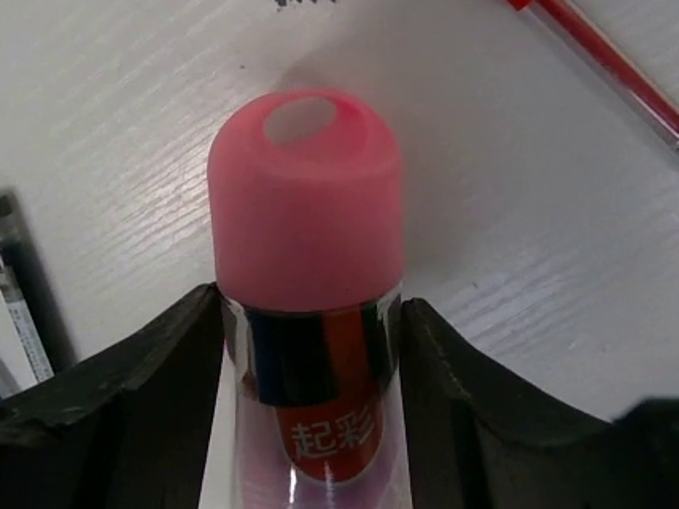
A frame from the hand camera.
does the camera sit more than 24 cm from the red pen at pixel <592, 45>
no

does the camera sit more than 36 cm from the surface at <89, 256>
no

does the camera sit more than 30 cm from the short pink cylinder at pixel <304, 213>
no

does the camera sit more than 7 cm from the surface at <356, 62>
yes

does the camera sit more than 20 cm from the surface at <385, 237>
no

